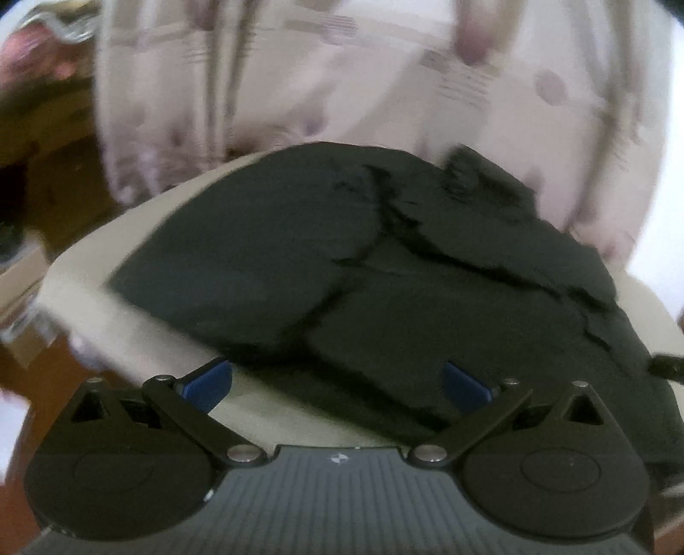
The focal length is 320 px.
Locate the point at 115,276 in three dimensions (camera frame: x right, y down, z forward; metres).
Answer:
(-0.153, -0.011, 0.187)

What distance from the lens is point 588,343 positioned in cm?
28.4

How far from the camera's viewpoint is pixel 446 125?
56.6cm

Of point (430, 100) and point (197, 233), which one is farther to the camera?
point (430, 100)

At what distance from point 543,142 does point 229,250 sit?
675 mm

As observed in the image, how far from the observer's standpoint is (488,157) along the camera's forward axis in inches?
23.36

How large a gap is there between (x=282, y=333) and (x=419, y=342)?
103 mm

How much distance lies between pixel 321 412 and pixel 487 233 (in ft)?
1.099

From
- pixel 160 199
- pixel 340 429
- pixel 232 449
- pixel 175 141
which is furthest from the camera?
pixel 175 141

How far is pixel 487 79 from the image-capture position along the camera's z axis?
1.547 feet

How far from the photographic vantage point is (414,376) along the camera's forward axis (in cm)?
20.7

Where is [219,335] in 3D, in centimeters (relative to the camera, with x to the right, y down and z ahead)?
(-7.3, 2.7, 19.6)

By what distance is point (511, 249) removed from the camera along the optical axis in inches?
15.14

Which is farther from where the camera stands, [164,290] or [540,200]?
[540,200]

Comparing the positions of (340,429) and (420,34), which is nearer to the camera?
(340,429)

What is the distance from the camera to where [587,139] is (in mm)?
479

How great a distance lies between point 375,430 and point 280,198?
0.242 meters

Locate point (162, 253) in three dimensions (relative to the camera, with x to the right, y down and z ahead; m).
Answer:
(-0.127, -0.029, 0.212)

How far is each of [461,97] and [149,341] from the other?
2.129ft

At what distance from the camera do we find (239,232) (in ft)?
0.866

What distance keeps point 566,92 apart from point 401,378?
0.695 meters

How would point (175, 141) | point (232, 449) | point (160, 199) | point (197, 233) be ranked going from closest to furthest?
1. point (232, 449)
2. point (197, 233)
3. point (160, 199)
4. point (175, 141)

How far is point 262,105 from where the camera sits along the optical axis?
2.005ft
